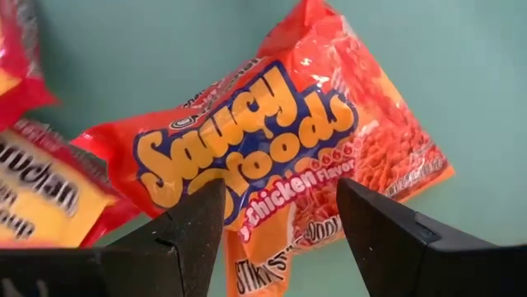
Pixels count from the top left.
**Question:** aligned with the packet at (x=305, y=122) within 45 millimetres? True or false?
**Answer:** True.

